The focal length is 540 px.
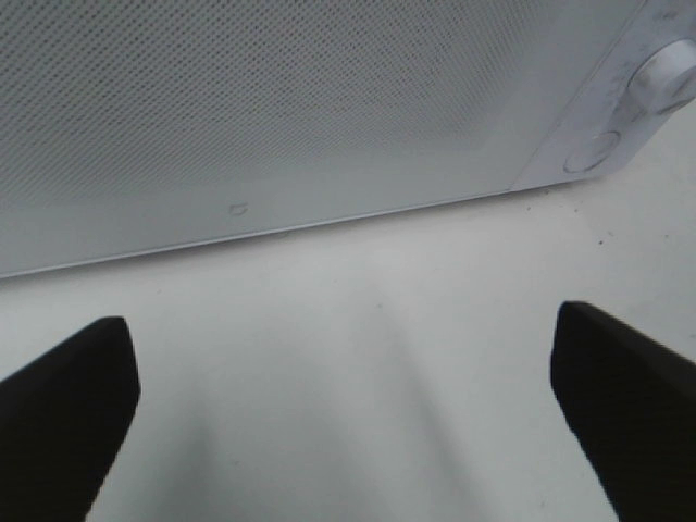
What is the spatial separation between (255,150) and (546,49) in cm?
13.4

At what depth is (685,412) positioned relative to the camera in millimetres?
80

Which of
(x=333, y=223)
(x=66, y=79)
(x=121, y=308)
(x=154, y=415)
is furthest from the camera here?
(x=333, y=223)

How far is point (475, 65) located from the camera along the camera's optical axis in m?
0.23

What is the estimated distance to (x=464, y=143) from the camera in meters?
0.27

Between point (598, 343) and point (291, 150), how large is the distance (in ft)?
0.52

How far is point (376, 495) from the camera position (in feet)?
0.75

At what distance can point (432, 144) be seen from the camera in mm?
263

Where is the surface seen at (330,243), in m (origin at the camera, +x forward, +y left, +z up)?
(0.299, 0.009, -0.003)

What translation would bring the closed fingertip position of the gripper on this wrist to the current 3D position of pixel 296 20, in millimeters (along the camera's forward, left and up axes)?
(60, 16, 104)

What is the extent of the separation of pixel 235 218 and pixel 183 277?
42mm

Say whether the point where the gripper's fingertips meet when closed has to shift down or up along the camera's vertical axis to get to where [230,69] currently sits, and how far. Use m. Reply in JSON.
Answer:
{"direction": "up", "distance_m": 0.090}

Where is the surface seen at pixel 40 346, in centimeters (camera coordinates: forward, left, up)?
(23.5, 13.2, -4.7)

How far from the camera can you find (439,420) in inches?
9.94

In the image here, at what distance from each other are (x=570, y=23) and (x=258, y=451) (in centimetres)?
22.4

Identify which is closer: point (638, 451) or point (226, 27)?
point (638, 451)

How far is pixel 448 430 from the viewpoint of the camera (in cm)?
25.1

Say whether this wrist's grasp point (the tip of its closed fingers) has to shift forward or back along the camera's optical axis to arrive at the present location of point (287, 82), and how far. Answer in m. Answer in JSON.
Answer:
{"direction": "forward", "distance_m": 0.079}

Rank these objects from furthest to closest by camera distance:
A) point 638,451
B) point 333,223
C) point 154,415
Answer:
point 333,223, point 154,415, point 638,451

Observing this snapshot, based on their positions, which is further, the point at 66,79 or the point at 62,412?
the point at 66,79

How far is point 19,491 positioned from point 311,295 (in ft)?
0.65

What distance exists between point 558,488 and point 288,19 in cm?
22.9

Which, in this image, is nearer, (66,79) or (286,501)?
(66,79)

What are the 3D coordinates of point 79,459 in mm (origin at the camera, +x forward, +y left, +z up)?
(98, 48, -40)

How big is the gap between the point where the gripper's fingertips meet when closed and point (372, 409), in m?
0.14

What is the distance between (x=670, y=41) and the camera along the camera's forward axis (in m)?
0.27

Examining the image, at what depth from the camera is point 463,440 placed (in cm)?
24.9
